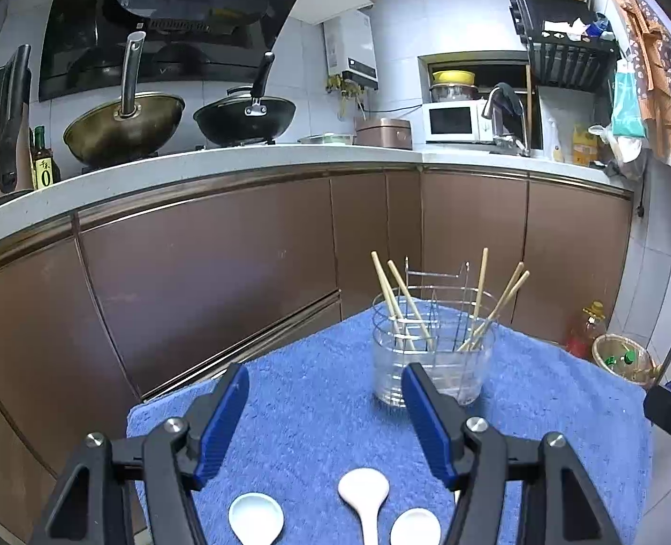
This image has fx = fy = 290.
Query: How far is the spot at pixel (237, 293) from where the picture was taken?
Result: 0.540 metres.
Query: Need to know if the spot at pixel (262, 387) is further from the camera than the spot at pixel (138, 464).
Result: Yes.
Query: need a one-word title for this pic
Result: Kitchen
Query: Answer this for the image: the blue towel at (321, 398) closer to the camera than the microwave at (455, 122)?
Result: Yes.
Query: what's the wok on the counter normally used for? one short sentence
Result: It's used for frying or stir-frying food.
Query: How far back from the lens is the spot at pixel (295, 92)?
Result: 1.231 metres.
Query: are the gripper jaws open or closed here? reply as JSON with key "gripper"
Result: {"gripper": "open"}
